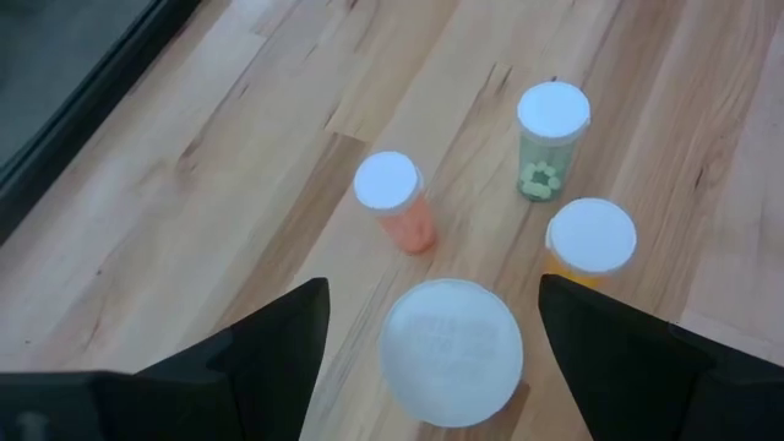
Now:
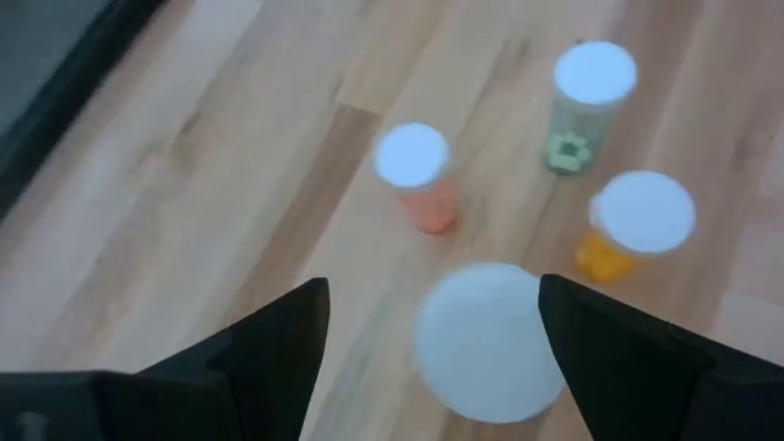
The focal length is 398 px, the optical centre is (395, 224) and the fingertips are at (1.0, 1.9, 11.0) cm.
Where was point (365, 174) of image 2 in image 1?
[349, 197]
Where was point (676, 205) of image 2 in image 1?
[620, 230]
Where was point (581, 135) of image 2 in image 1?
[551, 165]
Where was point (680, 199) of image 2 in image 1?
[624, 224]
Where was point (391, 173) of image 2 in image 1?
[366, 196]
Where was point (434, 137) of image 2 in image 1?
[407, 165]
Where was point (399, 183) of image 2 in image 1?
[374, 205]
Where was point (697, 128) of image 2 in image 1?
[660, 160]
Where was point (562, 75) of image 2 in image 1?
[524, 111]
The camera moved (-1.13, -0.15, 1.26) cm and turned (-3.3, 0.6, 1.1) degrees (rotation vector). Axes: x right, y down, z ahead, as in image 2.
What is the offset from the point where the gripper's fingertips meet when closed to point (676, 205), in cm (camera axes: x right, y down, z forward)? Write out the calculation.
Same point in image 1: (620, 230)
Lens distortion: small
Corrected for the turn = (620, 230) rotated by (3.3, -0.6, -1.1) degrees = (615, 203)
Parallax in x = 615 - 676 = -61 px
Pixels from centre = 615 - 395 = 220 px
Depth = (focal length · move right - pixels from centre · move ahead) / parallax = (398 · (-1.13) - 220 · 1.26) / (-61) = (-449.74 - 277.2) / (-61) = -726.94 / (-61) = 11.9 cm
Right of the camera = (x - centre x) · depth / focal length = (676 - 395) · 11.9 / 398 = 8.4 cm
Down from the camera = (y - centre y) · depth / focal length = (205 - 224) · 11.9 / 398 = -0.6 cm
From the fingertips = (right, down, depth) - fingertips = (8.4, -0.6, 11.9) - (1.0, 1.9, 11.0) = (7.4, -2.5, 0.9) cm
Between the fingers? no
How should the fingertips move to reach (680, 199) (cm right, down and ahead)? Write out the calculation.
Same point in image 1: (624, 224)
Lens distortion: small
Corrected for the turn = (624, 224) rotated by (3.3, -0.6, -1.1) degrees = (619, 197)
Parallax in x = 619 - 680 = -61 px
Pixels from centre = 619 - 395 = 224 px
Depth = (focal length · move right - pixels from centre · move ahead) / parallax = (398 · (-1.13) - 224 · 1.26) / (-61) = (-449.74 - 282.24) / (-61) = -731.98 / (-61) = 12.0 cm
Right of the camera = (x - centre x) · depth / focal length = (680 - 395) · 12.0 / 398 = 8.6 cm
Down from the camera = (y - centre y) · depth / focal length = (199 - 224) · 12.0 / 398 = -0.8 cm
From the fingertips = (right, down, depth) - fingertips = (8.6, -0.8, 12.0) - (1.0, 1.9, 11.0) = (7.6, -2.7, 1.0) cm
Between the fingers? no
